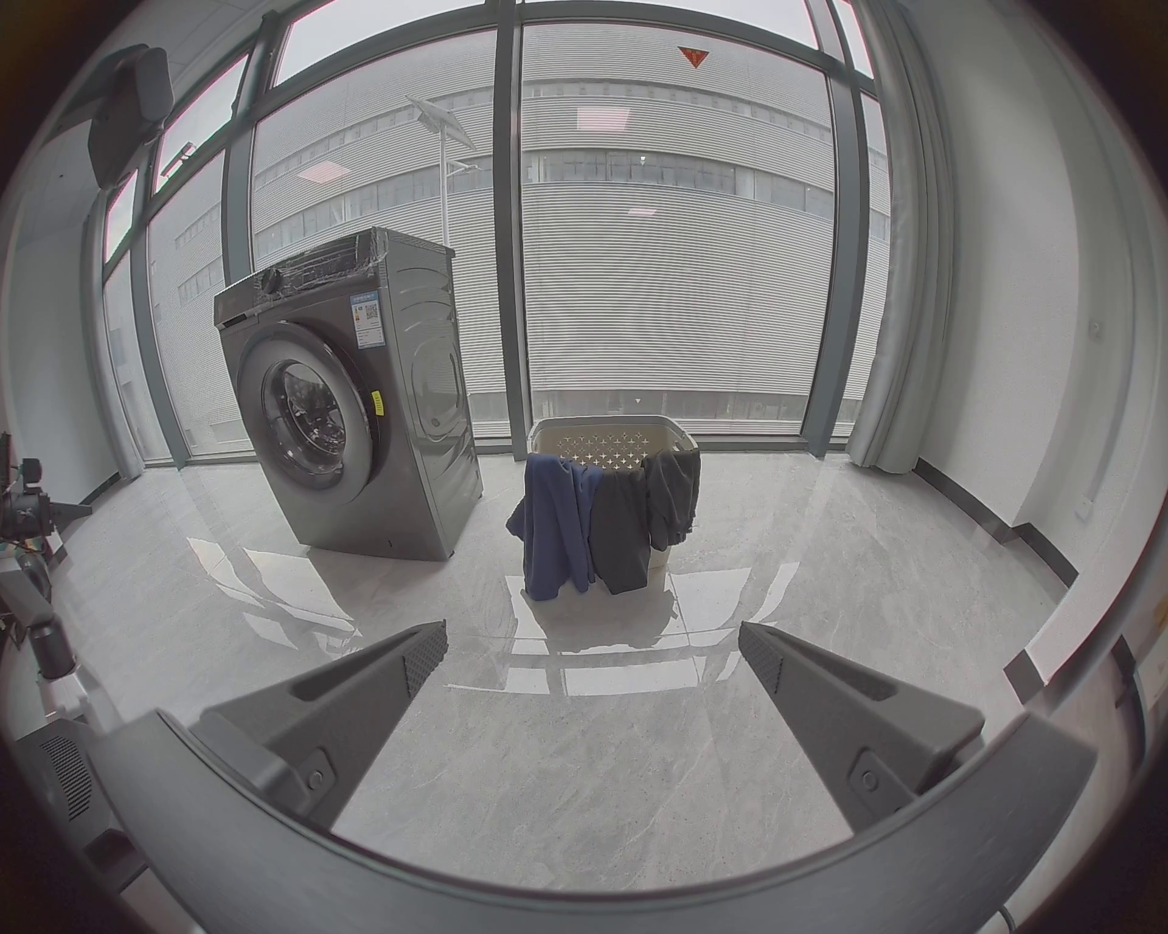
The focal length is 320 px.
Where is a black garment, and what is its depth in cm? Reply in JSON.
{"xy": [618, 536], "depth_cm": 67.1}
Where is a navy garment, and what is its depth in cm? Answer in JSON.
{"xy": [553, 514], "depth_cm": 65.5}
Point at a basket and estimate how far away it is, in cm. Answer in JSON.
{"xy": [614, 442], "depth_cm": 90.1}
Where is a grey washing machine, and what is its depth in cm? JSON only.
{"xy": [342, 355], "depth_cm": 53.4}
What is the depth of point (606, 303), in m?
1.242
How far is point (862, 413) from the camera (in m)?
1.237
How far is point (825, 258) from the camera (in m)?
1.104
